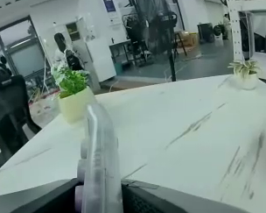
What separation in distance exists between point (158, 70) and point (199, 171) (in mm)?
2695

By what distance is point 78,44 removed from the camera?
2.69m

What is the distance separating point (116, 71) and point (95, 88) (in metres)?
0.69

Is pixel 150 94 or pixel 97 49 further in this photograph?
pixel 97 49

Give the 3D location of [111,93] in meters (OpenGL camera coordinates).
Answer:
(-0.082, 0.052, -0.513)

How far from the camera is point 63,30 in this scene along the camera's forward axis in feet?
7.89

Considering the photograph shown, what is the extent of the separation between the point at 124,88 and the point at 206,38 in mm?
4912

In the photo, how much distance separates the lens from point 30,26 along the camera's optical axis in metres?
2.41

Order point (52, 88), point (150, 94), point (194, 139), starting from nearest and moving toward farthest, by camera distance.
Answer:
point (194, 139) < point (150, 94) < point (52, 88)

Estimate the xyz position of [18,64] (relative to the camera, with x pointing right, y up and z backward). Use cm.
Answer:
(-273.5, 111.6, -243.2)

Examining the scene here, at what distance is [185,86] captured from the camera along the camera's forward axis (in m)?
0.41

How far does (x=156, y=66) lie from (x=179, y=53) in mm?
1296

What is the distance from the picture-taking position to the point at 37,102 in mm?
2558

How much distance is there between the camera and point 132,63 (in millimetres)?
3901

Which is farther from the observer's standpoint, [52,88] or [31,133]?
[52,88]

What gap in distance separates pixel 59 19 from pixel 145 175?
12.211ft

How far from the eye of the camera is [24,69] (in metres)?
2.55

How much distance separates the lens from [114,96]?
476mm

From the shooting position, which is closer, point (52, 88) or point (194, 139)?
point (194, 139)

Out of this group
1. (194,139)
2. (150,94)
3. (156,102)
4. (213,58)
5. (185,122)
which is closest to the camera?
(194,139)

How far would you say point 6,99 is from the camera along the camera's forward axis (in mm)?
651

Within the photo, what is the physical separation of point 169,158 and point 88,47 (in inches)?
123.90

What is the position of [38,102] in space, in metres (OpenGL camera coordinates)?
(-2.152, 0.131, -2.564)
